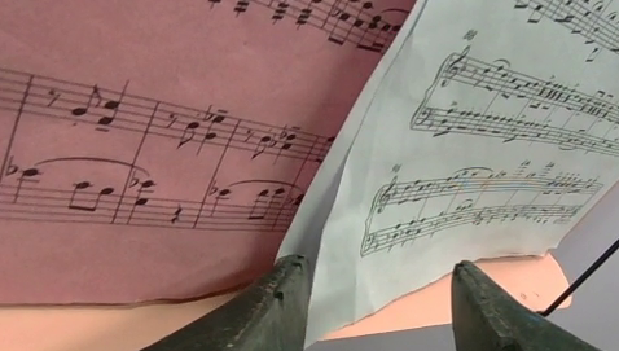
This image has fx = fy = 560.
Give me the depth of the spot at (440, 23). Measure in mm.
125 millimetres, roughly.
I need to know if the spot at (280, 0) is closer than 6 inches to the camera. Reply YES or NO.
YES.
